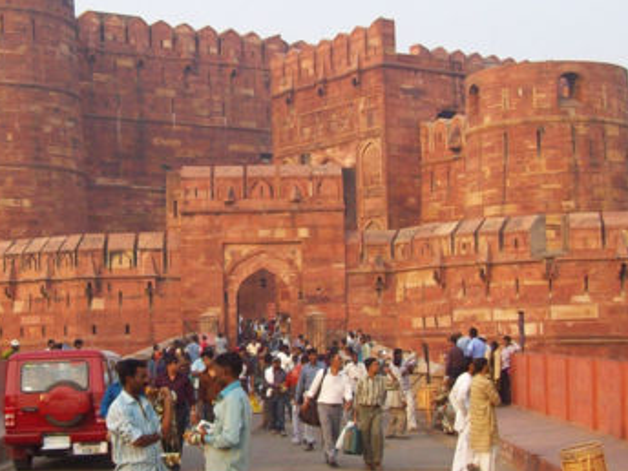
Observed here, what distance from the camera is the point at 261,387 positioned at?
1831cm

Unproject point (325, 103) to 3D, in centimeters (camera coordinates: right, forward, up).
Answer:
(32, 3502, 360)

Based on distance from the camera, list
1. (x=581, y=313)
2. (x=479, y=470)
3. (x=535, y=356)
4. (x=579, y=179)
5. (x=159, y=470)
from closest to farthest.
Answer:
(x=159, y=470)
(x=479, y=470)
(x=535, y=356)
(x=581, y=313)
(x=579, y=179)

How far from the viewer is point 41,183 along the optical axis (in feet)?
105

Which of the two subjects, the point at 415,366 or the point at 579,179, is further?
the point at 579,179

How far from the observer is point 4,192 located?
31.3 m

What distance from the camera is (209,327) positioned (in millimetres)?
25884

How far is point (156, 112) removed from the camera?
123ft

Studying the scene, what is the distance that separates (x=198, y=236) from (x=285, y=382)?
11515 millimetres

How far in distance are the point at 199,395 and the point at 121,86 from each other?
25739 mm

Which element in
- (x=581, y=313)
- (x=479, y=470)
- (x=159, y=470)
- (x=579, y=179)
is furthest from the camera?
(x=579, y=179)

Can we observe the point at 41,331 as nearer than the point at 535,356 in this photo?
No

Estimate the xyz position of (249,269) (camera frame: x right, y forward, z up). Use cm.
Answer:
(-136, 2687, -71)

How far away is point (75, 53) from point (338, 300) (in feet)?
38.8

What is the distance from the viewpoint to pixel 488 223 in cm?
2613

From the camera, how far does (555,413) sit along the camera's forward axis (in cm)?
1504

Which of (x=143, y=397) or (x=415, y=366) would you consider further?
(x=415, y=366)

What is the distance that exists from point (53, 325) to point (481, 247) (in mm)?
9099

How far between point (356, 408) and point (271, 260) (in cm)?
1569

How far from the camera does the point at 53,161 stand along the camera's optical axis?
3243 cm

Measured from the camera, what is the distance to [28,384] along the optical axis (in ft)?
37.0

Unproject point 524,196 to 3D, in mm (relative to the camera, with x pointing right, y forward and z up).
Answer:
(4777, 29599, 891)

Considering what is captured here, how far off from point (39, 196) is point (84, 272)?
18.7 feet
